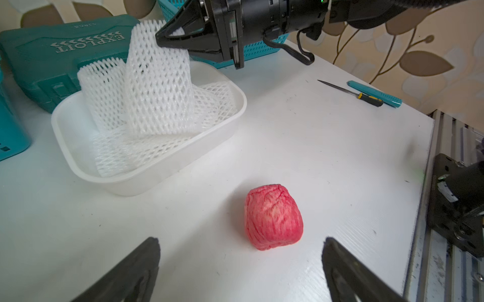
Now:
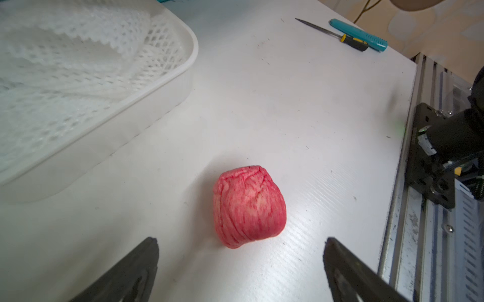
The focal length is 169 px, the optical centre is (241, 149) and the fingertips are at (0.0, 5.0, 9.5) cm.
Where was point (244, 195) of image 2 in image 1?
[262, 206]
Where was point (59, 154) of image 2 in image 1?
[155, 166]
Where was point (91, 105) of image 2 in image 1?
[176, 138]
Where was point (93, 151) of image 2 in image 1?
[170, 167]
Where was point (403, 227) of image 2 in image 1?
[427, 268]
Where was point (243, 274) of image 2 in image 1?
[271, 279]
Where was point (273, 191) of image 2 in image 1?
[288, 204]
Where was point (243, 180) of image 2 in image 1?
[263, 194]
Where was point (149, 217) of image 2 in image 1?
[200, 220]
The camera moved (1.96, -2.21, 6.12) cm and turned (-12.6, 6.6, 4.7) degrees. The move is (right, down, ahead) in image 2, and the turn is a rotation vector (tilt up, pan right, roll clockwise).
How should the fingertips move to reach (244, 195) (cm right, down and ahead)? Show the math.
Match in image 1: (262, 206)
Lens distortion: small, but non-square pixels can throw off triangulation
Estimated depth ≈ 13.7 cm
Right of the camera ≈ 0.2 cm
Down from the camera ≈ 3.5 cm
From the fingertips = (right, down, depth) - fingertips = (0.2, 3.5, 13.7) - (0.0, 5.0, 9.5) = (0.2, -1.5, 4.2) cm
Would the fingertips close on that exact spot? no
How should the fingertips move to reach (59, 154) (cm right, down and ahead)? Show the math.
Match in image 1: (155, 166)
Lens distortion: small
Without the rotation = (155, 166) rotated by (12.6, -6.6, -4.7) degrees = (129, 137)
Disparity in x = 129 - 59 = 70 px
Pixels from centre = 129 - 241 = -112 px
Depth = (focal length * move right - pixels from centre * move ahead) / disparity = (169 * 1.96 - (-112) * 6.12) / 70 = (331.24 - (-685.44)) / 70 = 1016.68 / 70 = 14.5 cm
Right of the camera = (x - centre x) * depth / focal length = (59 - 241) * 14.5 / 169 = -15.6 cm
Down from the camera = (y - centre y) * depth / focal length = (154 - 149) * 14.5 / 169 = 0.4 cm
From the fingertips = (right, down, depth) - fingertips = (-15.6, 0.4, 14.5) - (0.0, 5.0, 9.5) = (-15.6, -4.6, 5.0) cm
Would the fingertips close on that exact spot? no
